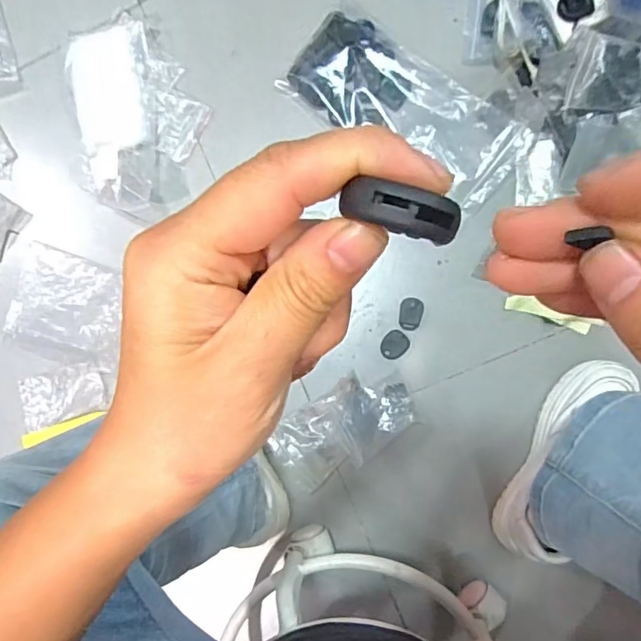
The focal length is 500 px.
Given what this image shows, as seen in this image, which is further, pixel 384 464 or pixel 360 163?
pixel 384 464

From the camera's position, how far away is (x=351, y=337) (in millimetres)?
648

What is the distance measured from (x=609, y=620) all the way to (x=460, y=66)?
684 millimetres

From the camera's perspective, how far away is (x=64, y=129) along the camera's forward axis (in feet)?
2.33

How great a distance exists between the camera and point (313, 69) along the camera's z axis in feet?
2.17

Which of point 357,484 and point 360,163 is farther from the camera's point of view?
point 357,484

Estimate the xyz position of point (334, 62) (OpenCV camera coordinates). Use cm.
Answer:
(1.5, -29.3, 65.2)

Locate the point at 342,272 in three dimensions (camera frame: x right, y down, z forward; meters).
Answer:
(0.006, -0.010, 0.132)

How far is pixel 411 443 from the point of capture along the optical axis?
2.050ft

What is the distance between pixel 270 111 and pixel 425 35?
0.21 metres

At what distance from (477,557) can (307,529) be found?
0.23 metres

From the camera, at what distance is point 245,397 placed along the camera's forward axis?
130 millimetres

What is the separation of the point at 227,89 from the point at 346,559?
23.79 inches

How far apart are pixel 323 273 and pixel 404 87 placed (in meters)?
0.59

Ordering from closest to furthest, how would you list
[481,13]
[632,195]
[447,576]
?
1. [632,195]
2. [447,576]
3. [481,13]

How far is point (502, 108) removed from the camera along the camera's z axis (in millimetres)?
641

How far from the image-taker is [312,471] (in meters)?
0.60

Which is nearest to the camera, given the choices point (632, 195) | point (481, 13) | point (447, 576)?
point (632, 195)

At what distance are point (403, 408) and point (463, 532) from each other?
0.590 feet

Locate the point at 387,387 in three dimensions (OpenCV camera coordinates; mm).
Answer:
(84, 93, 631)

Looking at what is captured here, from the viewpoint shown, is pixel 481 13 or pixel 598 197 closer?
pixel 598 197

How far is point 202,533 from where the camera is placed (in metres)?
0.39

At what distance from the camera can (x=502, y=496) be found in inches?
23.94
